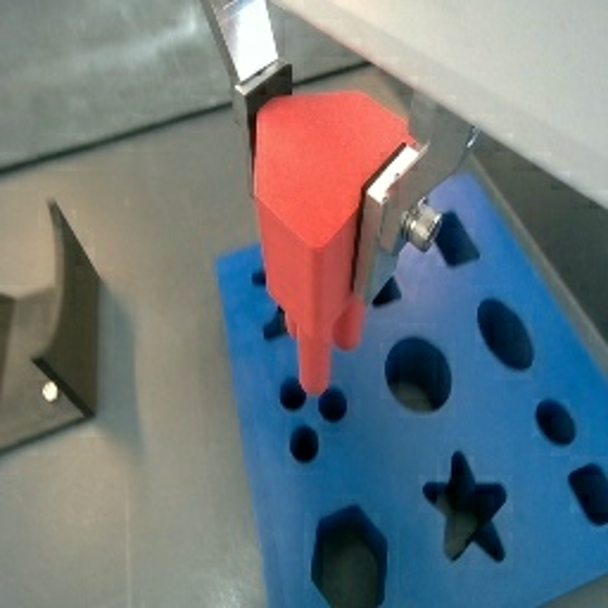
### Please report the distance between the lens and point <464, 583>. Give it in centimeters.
18.8 centimeters.

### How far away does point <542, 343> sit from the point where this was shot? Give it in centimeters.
About 24.7 centimeters from the camera.

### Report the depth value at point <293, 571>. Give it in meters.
It's about 0.196 meters away.

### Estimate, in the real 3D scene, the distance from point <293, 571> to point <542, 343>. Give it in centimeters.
The distance is about 19.5 centimeters.

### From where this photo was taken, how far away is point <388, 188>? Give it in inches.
Roughly 4.2 inches from the viewpoint.

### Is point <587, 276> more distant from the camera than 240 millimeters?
Yes.

